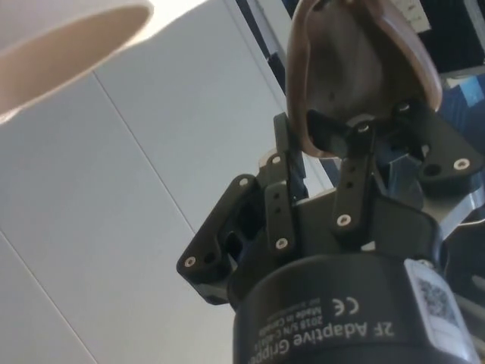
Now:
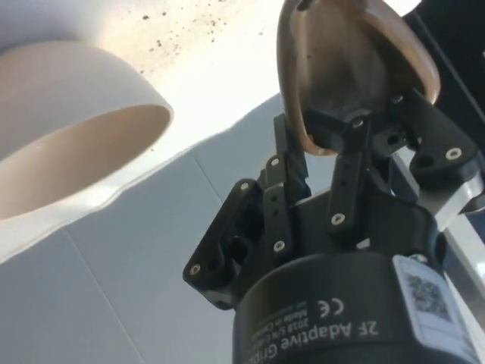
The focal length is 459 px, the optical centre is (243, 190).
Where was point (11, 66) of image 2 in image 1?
out of view
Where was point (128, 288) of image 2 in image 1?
[22, 214]
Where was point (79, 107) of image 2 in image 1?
[61, 15]
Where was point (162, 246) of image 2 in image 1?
[59, 168]
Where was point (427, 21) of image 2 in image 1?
out of view
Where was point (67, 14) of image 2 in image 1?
out of view
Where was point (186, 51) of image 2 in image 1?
out of view
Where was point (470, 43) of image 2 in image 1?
out of view
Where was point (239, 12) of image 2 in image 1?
out of view
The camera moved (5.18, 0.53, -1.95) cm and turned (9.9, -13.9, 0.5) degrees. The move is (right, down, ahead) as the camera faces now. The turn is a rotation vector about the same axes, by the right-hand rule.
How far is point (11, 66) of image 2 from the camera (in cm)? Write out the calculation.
Same point in image 1: out of view, so can't triangulate
Estimated depth ≈ 22.1 cm
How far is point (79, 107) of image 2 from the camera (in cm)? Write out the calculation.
Same point in image 1: (61, 15)
Lens distortion: small
With the camera's turn undone = (61, 15) rotated by (-9.9, 13.9, -0.5) degrees = (185, 110)
Parallax in x = 185 - 79 = 106 px
Pixels from centre = 185 - 243 = -58 px
Depth = (focal length * move right - pixels from centre * move ahead) / parallax = (459 * 5.18 - (-58) * (-1.95)) / 106 = (2377.62 - 113.1) / 106 = 2264.52 / 106 = 21.4 cm
